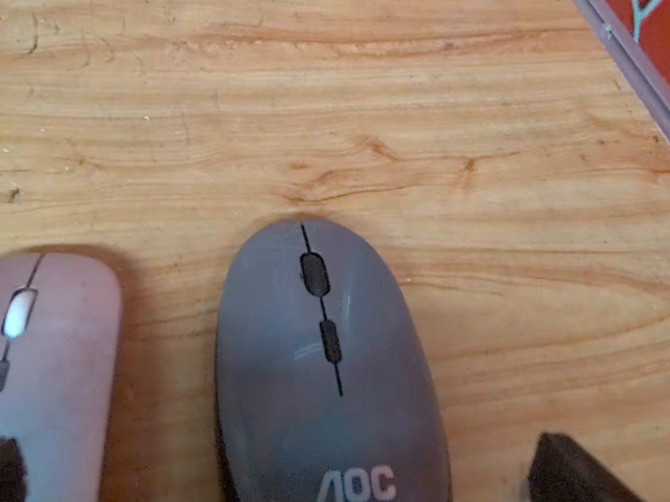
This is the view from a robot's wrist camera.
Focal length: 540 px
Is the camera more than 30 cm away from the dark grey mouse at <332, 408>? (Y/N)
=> N
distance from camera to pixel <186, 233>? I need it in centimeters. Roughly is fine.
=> 19
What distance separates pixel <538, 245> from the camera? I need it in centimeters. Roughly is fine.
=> 22
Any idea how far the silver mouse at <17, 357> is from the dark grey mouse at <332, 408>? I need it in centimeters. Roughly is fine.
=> 9
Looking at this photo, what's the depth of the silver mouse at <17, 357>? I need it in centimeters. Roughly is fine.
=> 14
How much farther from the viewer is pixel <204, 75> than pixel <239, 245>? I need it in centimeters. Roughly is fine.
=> 4
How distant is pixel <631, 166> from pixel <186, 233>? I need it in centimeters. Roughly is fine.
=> 20
